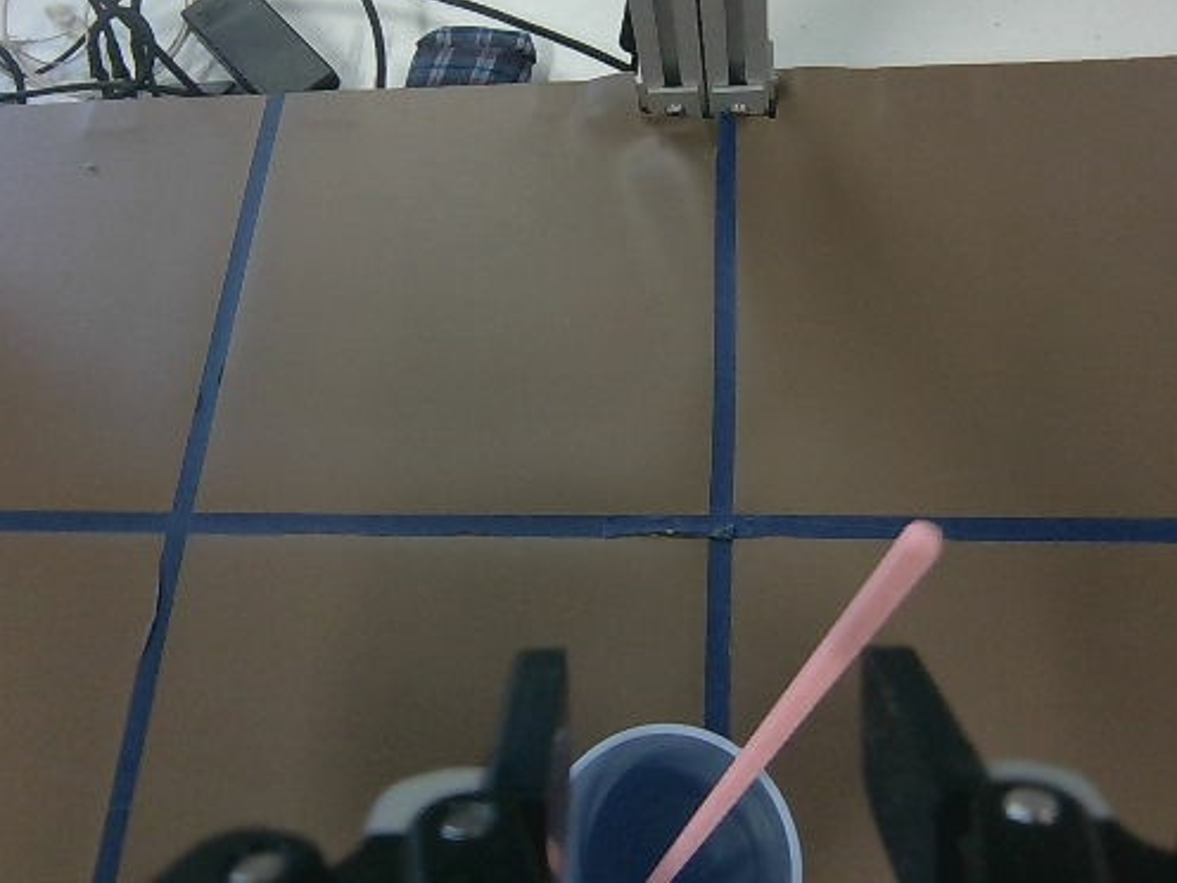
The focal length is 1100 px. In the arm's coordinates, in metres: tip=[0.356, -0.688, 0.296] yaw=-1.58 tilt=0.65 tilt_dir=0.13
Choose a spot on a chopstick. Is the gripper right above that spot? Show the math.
Chopstick: pixel (817, 682)
Where the gripper would land: (753, 843)
Error right in the image ≈ 0.018 m
Error up in the image ≈ 0.017 m
Image right, in the arm's axes = (cos(yaw), sin(yaw)) = (cos(-1.58), sin(-1.58)) = (-0.009, -1.000)
Image up, in the arm's axes = (-sin(yaw), cos(yaw)) = (1.000, -0.009)
Move = error right × image right + error up × image up = 0.018 × (-0.009, -1.000) + 0.017 × (1.000, -0.009) = (0.017, -0.018) m
Target = tip + move = (0.356, -0.688) + (0.017, -0.018) = (0.373, -0.706) m
Distance to move = √(0.017² + (-0.018)²) = 0.025 m
Lined up (within 0.02 m)? 0.025 ≥ 0.02, so no
